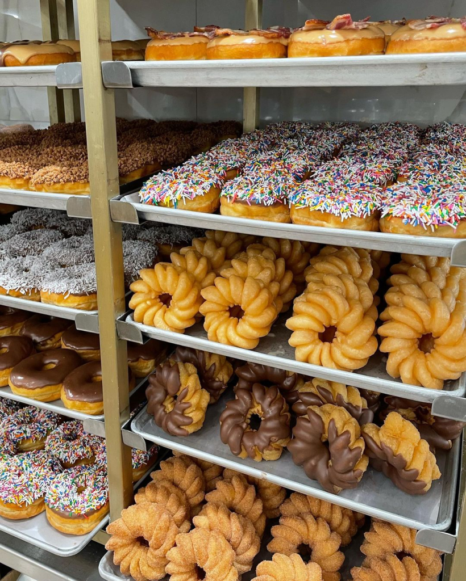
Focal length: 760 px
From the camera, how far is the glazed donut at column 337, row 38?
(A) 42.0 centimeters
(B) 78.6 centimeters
(B)

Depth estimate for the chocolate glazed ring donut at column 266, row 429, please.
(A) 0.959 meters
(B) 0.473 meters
(A)

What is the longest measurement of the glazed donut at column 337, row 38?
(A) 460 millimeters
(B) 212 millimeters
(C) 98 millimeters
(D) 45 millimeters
(C)

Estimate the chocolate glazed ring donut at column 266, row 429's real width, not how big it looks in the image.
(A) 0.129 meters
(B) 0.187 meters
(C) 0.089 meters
(C)

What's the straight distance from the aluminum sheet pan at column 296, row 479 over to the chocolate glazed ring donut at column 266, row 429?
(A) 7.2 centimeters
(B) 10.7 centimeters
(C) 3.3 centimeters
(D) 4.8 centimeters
(A)

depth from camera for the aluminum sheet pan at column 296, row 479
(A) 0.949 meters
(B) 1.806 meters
(A)

